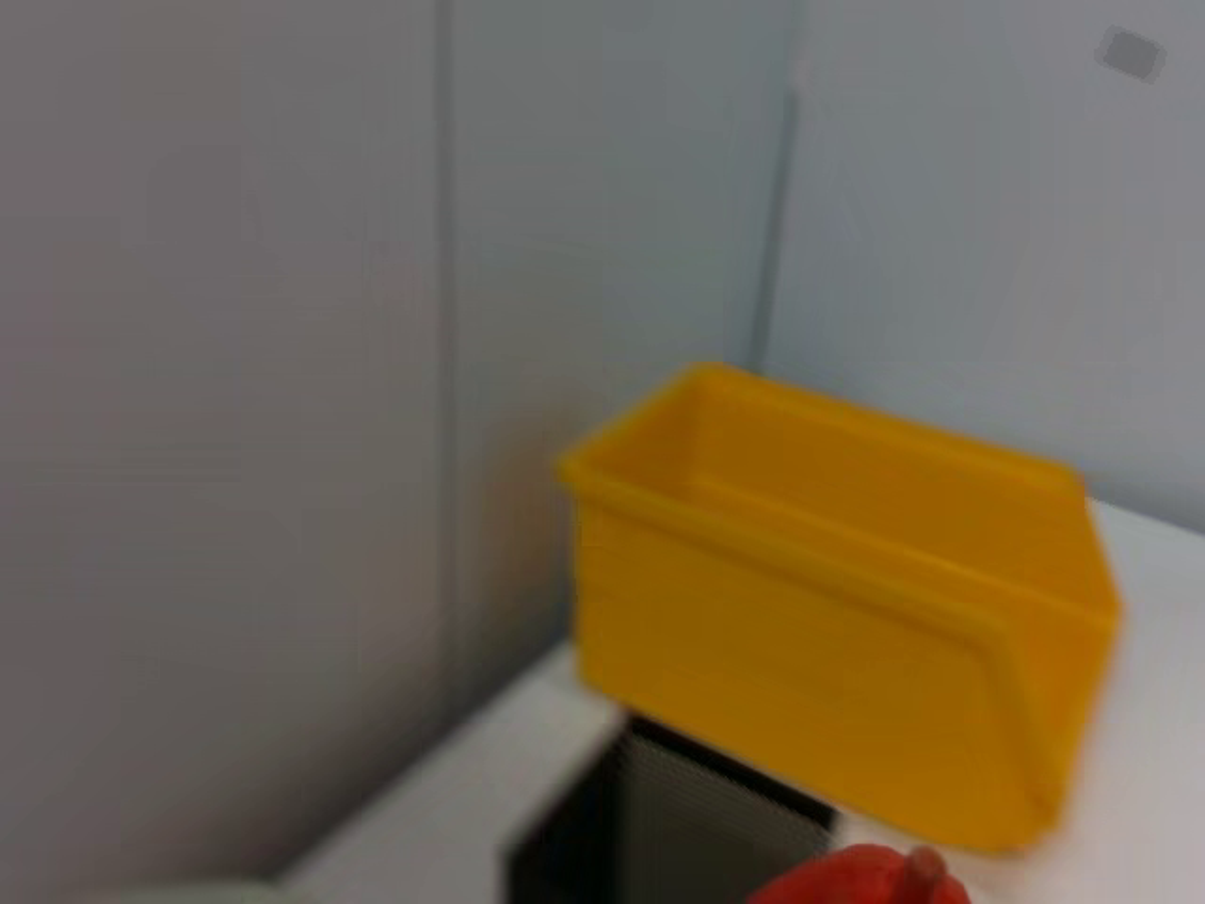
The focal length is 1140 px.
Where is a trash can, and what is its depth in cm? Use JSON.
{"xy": [838, 594], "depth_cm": 42.9}
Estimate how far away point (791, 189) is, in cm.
78.5
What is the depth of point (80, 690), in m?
0.367
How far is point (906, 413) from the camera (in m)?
0.806
